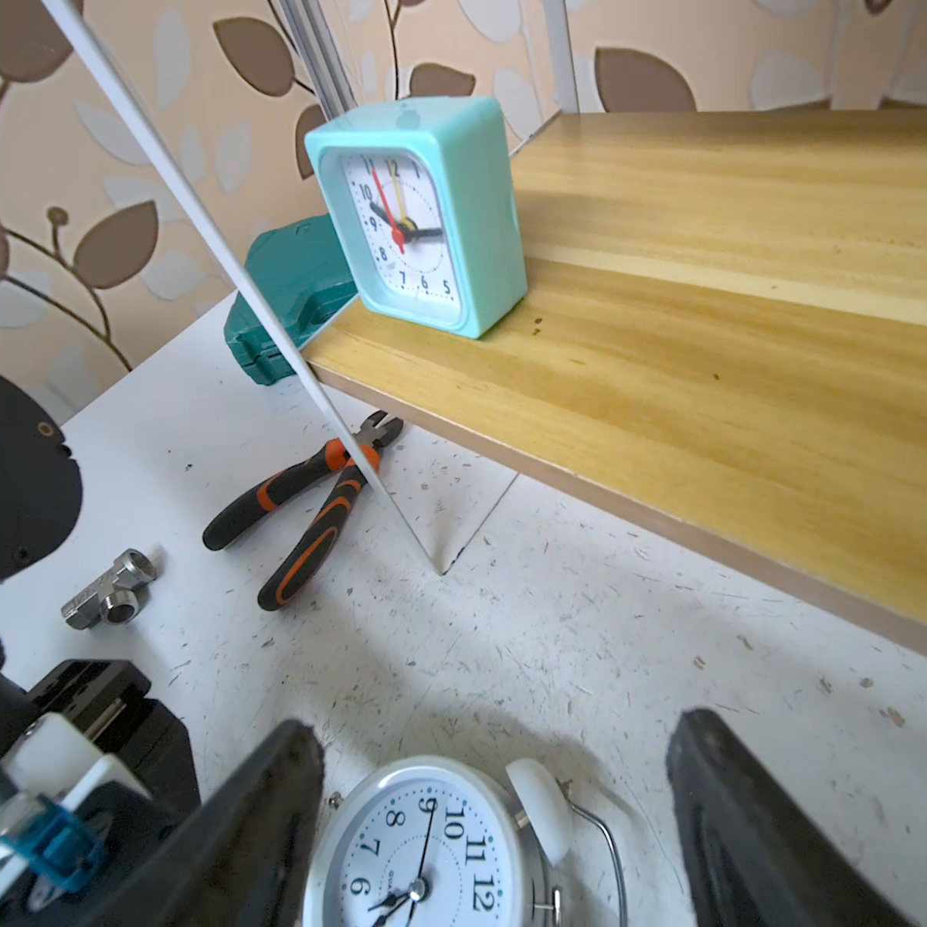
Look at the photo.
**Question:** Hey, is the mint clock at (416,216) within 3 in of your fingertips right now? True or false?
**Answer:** false

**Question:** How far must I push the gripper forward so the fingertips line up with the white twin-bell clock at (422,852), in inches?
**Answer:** 1.9 in

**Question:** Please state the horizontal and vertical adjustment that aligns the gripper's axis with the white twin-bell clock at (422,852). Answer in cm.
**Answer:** left by 2.5 cm, then down by 12.3 cm

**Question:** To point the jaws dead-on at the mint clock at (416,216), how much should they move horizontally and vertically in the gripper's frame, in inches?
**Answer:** left by 0.9 in, then up by 3.0 in

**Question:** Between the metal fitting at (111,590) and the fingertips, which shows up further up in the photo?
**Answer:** the metal fitting at (111,590)

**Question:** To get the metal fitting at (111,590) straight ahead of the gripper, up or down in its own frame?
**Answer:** down

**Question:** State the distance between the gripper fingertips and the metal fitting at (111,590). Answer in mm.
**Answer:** 365 mm

